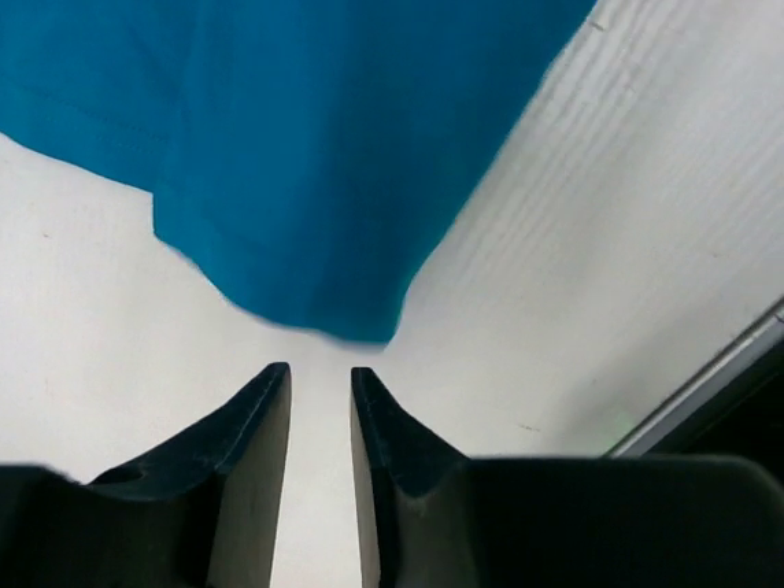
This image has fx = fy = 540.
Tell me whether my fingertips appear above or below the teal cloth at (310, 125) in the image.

below

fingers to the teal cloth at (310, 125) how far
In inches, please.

2.8 in

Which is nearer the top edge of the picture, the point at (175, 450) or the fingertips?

the fingertips

